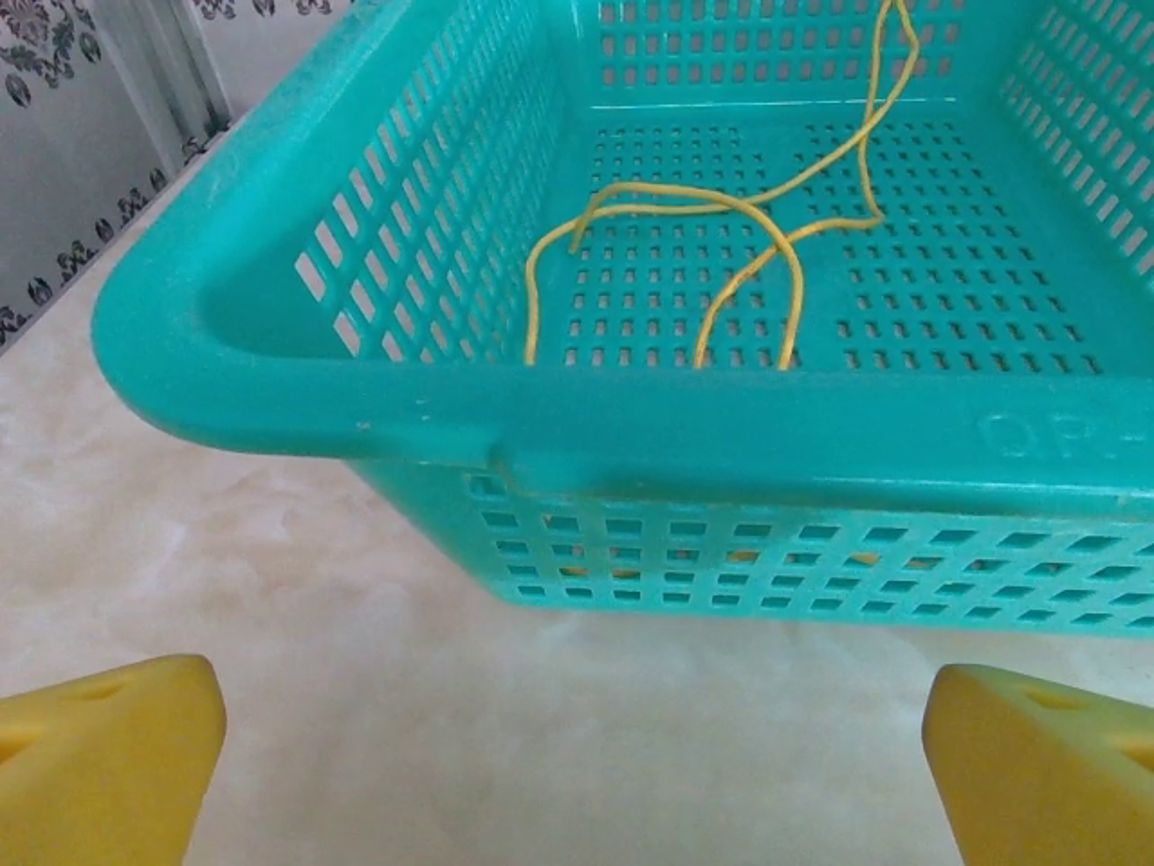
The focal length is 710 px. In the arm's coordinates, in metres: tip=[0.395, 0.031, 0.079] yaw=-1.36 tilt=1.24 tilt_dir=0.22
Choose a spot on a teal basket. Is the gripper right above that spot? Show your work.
Teal basket: at (943, 468)
Where the gripper would land: (581, 846)
Error right in the picture ≈ 0.038 m
Error up in the picture ≈ 0.005 m
Picture right, in the arm's axes = (cos(yaw), sin(yaw)) = (cos(-1.36), sin(-1.36)) = (0.209, -0.978)
Picture up, in the arm's axes = (-sin(yaw), cos(yaw)) = (0.978, 0.209)
Move = error right * picture right + error up * picture up = 0.038 * (0.209, -0.978) + 0.005 * (0.978, 0.209) = (0.013, -0.036) m
Target = tip + move = (0.395, 0.031) + (0.013, -0.036) = (0.408, -0.005) m
Length of the move = sqrt(0.013^2 + (-0.036)^2) = 0.038 m
Lined up (within 0.02 m)? 0.038 >= 0.02, so no
